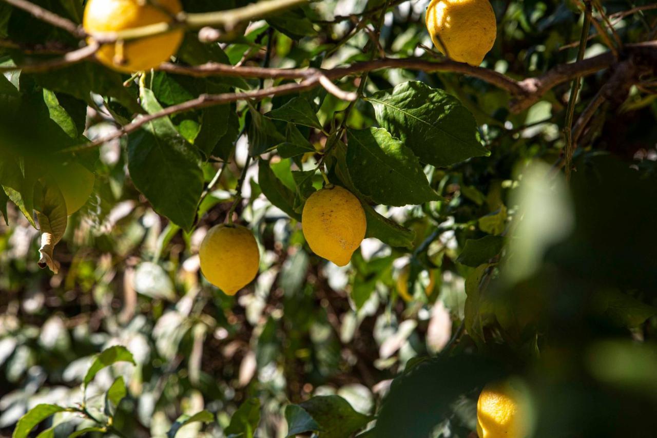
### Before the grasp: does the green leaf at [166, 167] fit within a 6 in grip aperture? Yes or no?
yes

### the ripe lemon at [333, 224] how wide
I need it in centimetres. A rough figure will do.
7

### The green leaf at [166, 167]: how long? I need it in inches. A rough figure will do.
6

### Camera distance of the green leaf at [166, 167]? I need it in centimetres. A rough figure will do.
93

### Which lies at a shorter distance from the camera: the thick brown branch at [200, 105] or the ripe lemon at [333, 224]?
thick brown branch

